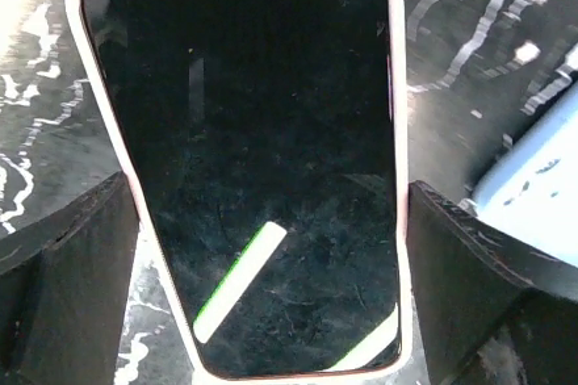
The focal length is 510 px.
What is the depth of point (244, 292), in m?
0.159
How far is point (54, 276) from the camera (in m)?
0.084
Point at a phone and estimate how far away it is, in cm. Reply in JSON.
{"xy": [242, 45], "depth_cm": 11.8}
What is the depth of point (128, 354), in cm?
21.1
